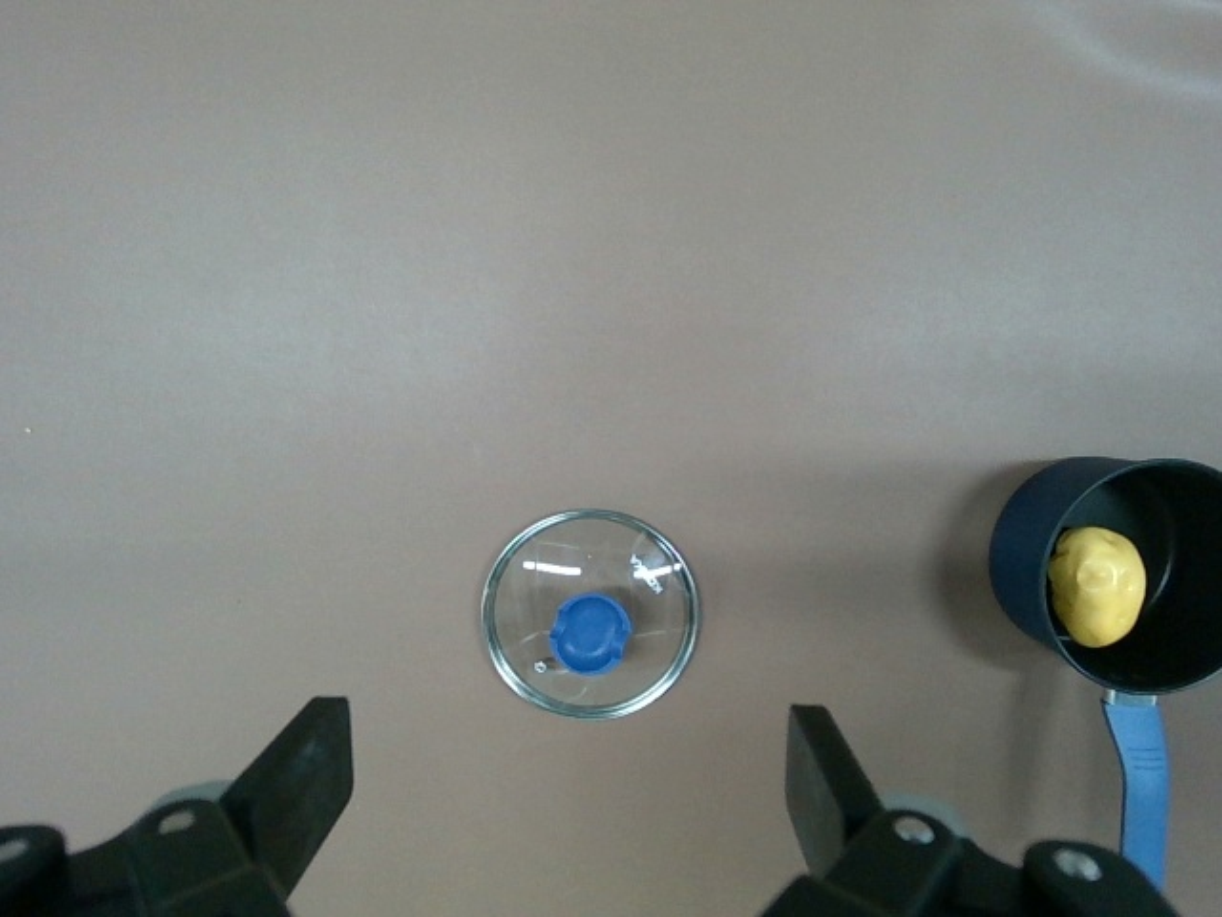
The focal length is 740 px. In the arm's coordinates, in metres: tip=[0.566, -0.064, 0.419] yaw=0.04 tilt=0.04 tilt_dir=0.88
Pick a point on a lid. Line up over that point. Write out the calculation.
Lid: pixel (592, 606)
Where the gripper would land: (591, 514)
Offset right in the picture ≈ 0.001 m
Offset up in the picture ≈ -0.061 m
Picture right, in the arm's axes = (cos(yaw), sin(yaw)) = (cos(0.04), sin(0.04)) = (0.999, 0.040)
Picture up, in the arm's axes = (-sin(yaw), cos(yaw)) = (-0.040, 0.999)
Move = offset right · picture right + offset up · picture up = 0.001 · (0.999, 0.040) + (-0.061) · (-0.040, 0.999) = (0.003, -0.061) m
New position = tip + move = (0.566, -0.064) + (0.003, -0.061) = (0.569, -0.125) m
Length of the move = √(0.003² + (-0.061)²) = 0.061 m
Lined up to begin with (within 0.02 m)? 0.061 ≥ 0.02, so no
